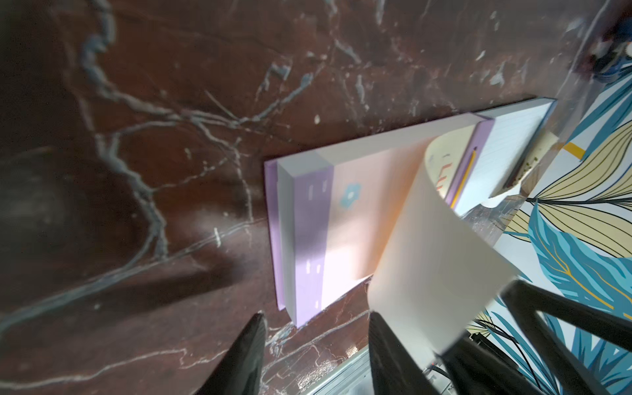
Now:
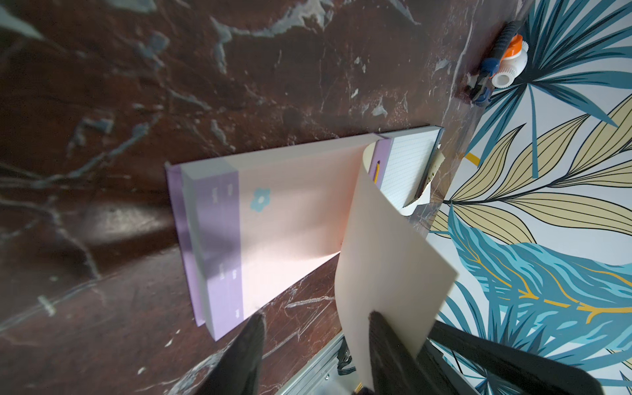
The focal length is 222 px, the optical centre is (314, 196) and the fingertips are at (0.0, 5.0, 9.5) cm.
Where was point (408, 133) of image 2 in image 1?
[515, 109]
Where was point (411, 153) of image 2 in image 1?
[513, 134]
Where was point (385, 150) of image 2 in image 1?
[484, 133]
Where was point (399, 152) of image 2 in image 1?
[500, 134]
